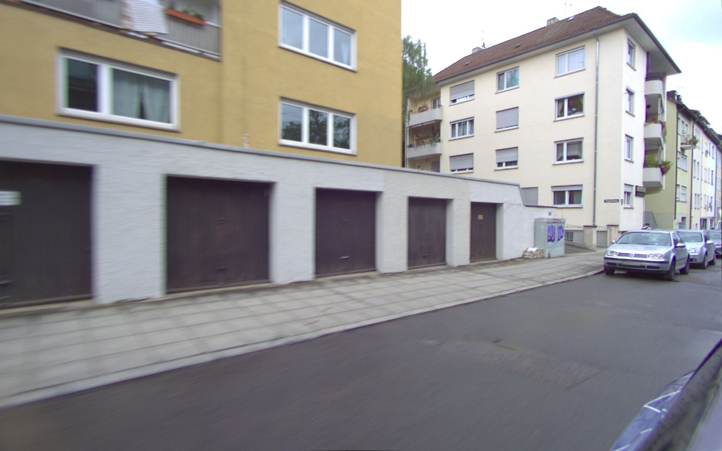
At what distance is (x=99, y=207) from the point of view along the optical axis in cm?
583

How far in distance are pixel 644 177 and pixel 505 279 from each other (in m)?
22.8

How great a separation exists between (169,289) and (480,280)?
713cm

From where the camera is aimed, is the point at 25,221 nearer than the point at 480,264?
Yes

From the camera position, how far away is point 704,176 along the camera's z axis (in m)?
40.1

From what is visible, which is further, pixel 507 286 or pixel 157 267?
pixel 507 286

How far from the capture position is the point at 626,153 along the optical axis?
75.2ft

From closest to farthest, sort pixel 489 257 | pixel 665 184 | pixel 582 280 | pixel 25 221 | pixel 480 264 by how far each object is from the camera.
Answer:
pixel 25 221
pixel 582 280
pixel 480 264
pixel 489 257
pixel 665 184

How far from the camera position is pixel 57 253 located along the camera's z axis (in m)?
5.71

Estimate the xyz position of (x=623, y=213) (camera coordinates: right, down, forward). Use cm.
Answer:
(1630, -46, 2278)

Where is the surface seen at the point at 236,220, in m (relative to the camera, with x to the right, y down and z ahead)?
(-2.41, -0.03, 7.53)

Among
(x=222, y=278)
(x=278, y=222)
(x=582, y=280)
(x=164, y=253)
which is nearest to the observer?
(x=164, y=253)

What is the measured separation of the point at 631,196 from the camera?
24.7m

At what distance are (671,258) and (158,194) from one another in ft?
43.3

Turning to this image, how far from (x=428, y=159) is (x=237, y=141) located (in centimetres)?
2762

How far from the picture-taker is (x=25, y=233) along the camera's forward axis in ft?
17.9

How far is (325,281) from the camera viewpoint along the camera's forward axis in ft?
28.1

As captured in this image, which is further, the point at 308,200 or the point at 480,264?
the point at 480,264

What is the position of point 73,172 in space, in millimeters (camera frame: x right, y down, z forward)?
(-4407, -733, 5811)

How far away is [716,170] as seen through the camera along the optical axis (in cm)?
4688

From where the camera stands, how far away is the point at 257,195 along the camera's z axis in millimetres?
7784

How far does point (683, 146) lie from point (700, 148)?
770 centimetres

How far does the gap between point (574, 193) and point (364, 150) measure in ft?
78.9
